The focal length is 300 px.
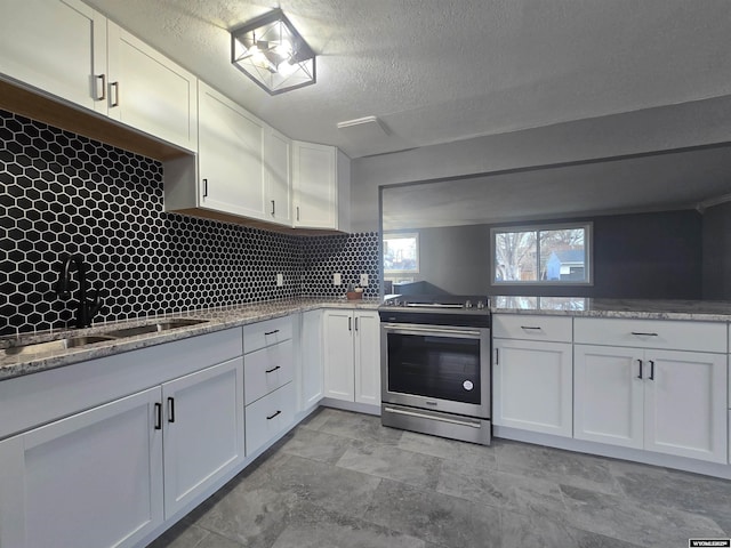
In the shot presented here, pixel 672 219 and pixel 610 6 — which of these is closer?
pixel 610 6

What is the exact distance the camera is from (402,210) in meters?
4.47

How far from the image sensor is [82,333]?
1.31 metres

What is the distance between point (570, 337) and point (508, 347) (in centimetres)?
37

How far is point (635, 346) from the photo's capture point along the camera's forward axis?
175cm

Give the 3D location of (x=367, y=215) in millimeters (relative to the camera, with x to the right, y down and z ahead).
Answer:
(17, -575, 2900)

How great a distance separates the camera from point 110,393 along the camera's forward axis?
3.48ft

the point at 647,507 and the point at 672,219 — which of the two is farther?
the point at 672,219

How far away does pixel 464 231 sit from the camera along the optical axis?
232 inches

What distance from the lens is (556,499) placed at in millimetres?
1505

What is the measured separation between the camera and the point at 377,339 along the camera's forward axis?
2354 millimetres

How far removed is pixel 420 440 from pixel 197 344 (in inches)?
63.4

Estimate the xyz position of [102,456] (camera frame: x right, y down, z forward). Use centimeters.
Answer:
(-93, 64, 105)

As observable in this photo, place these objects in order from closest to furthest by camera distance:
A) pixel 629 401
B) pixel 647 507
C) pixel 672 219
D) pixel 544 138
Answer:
pixel 647 507 → pixel 629 401 → pixel 544 138 → pixel 672 219

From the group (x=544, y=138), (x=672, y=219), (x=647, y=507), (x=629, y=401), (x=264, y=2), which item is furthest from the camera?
(x=672, y=219)

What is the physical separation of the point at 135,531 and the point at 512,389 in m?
2.09

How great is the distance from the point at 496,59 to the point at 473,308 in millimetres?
1455

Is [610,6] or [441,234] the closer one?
[610,6]

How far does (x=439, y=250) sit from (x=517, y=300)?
375 centimetres

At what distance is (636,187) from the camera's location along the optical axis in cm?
373

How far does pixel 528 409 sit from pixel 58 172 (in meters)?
2.93

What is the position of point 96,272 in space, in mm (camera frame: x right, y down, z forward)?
(-1364, -9, 1504)

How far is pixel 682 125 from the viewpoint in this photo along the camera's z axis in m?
2.04
